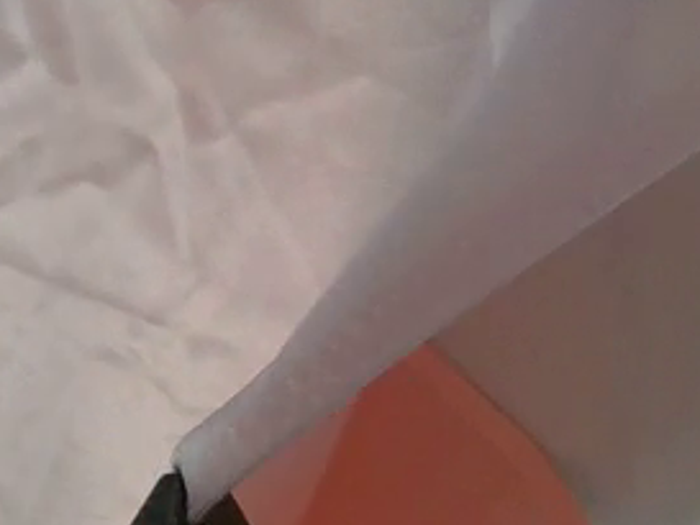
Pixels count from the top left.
Estimate depth: the spot at pixel x=119, y=398. The camera is 33.9 centimetres from the spot at pixel x=119, y=398.
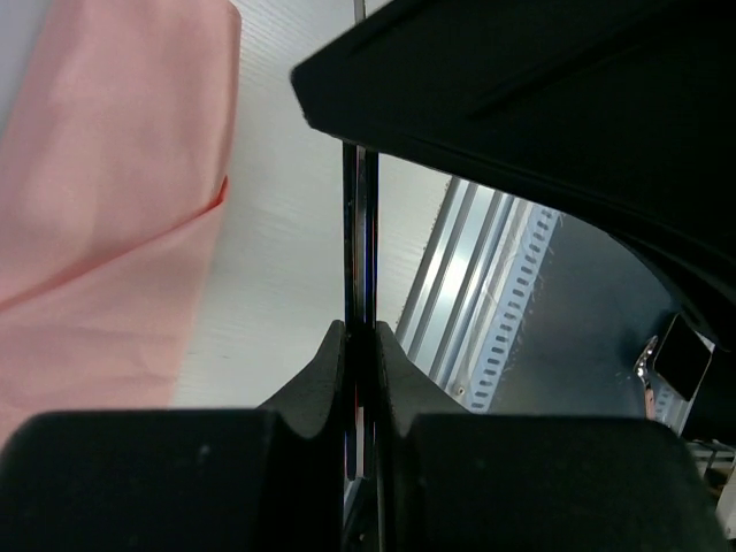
Estimate depth: the spot at pixel x=223, y=489. The camera is 3.1 centimetres from the spot at pixel x=223, y=489.
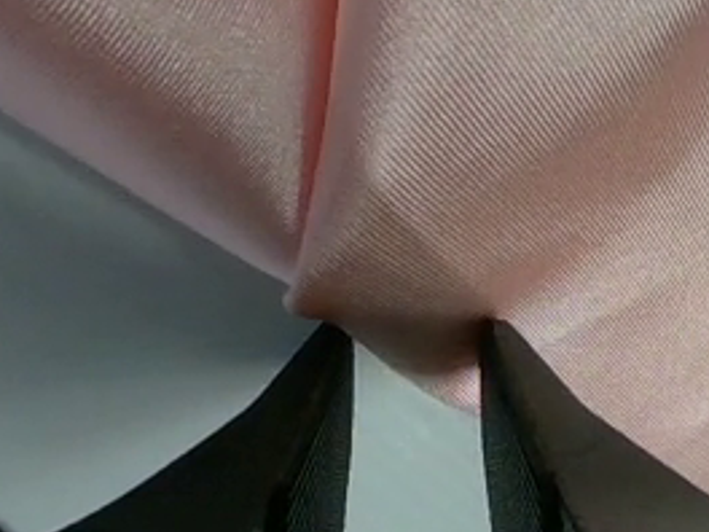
Estimate depth: the spot at pixel x=315, y=436. The camera is 10.3 centimetres from the spot at pixel x=315, y=436.
